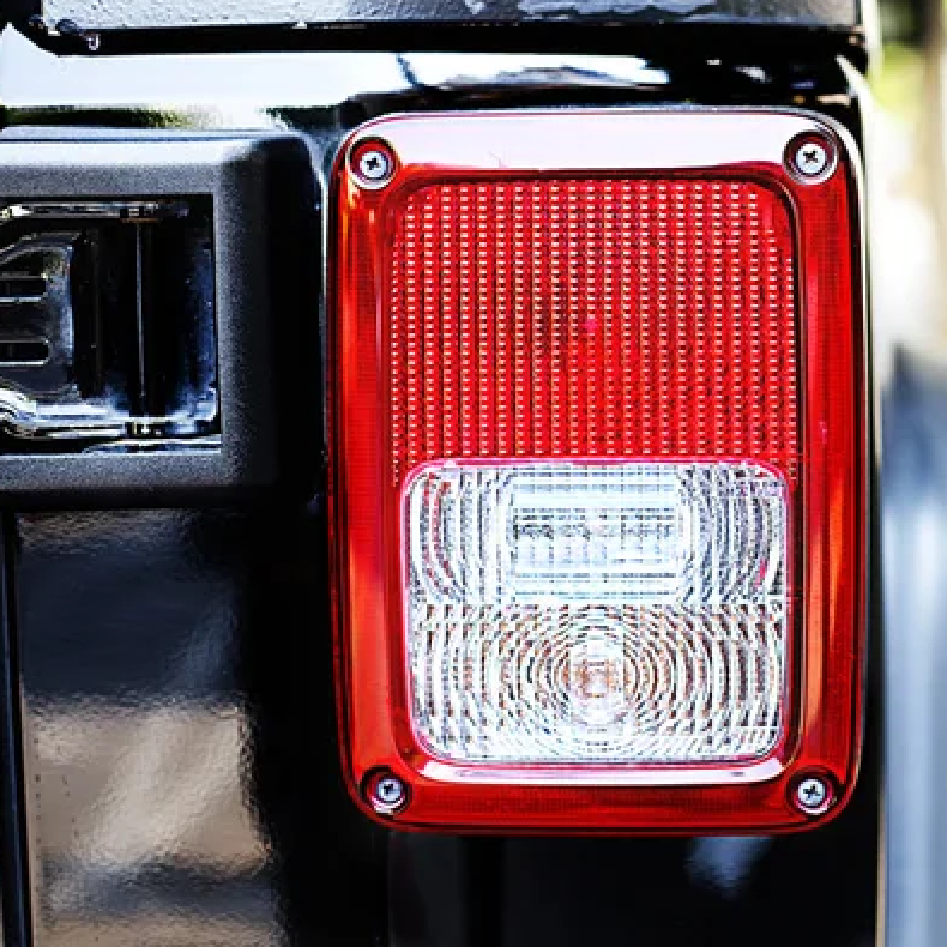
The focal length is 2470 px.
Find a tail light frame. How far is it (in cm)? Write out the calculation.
Location: (818, 483)
Edge pixels: (602, 828), (610, 116)
Apparent size = sqrt((610 - 602)^2 + (828 - 116)^2) = 712 px
Physical size ≈ 21.3 cm
Distance = focal length * physical size / apparent size = 2470 * 21.3 / 712 = 73.9 cm
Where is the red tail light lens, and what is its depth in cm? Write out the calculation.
Location: (598, 466)
Edge pixels: (590, 113), (605, 825)
Apparent size = sqrt((605 - 590)^2 + (825 - 113)^2) = 712 px
Physical size ≈ 21.3 cm
Distance = focal length * physical size / apparent size = 2470 * 21.3 / 712 = 73.9 cm
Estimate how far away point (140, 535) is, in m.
0.77
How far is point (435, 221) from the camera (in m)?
0.73
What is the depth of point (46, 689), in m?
0.78
